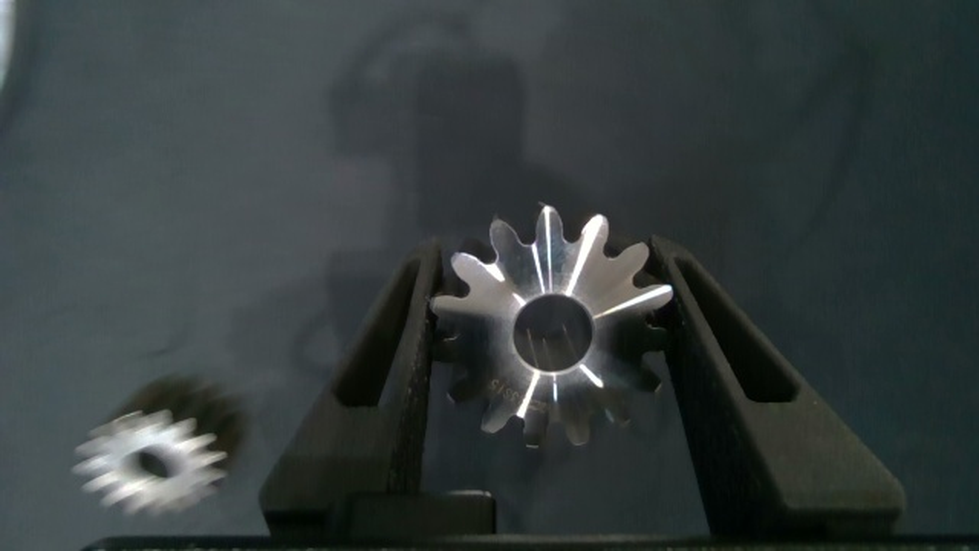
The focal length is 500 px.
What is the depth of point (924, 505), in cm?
24.6
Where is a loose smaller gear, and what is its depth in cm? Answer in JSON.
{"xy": [150, 458], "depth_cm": 16.7}
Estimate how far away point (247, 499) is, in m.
0.20
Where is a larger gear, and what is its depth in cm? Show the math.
Position in the image: (552, 331)
Endpoints: (433, 302), (634, 345)
Size in the image = √((634 - 433)² + (345 - 302)²) = 206 px
True size ≈ 4.0 cm
Distance = focal length · true size / size in the image = 500 · 4.0 / 206 = 9.7 cm
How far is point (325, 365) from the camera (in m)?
0.19
